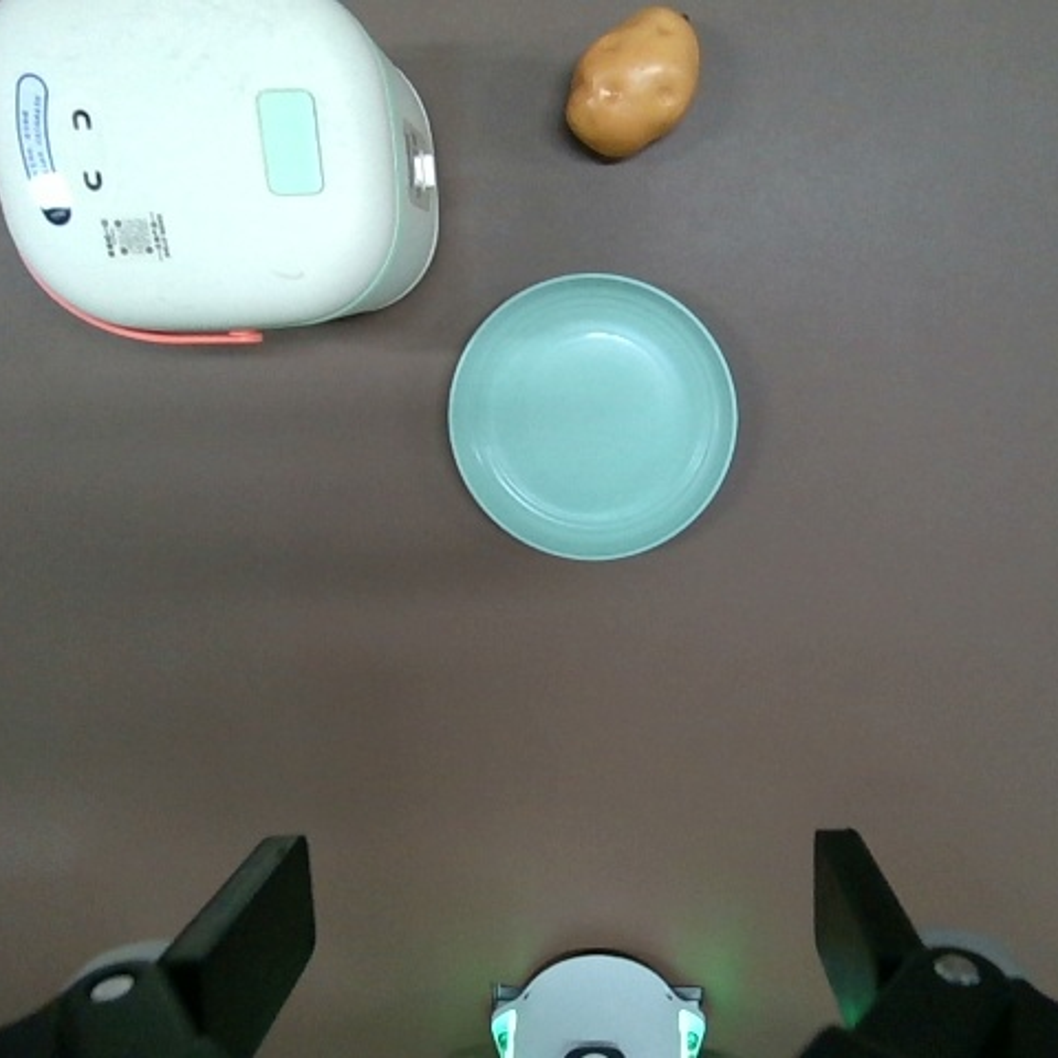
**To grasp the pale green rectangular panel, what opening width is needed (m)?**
0.025

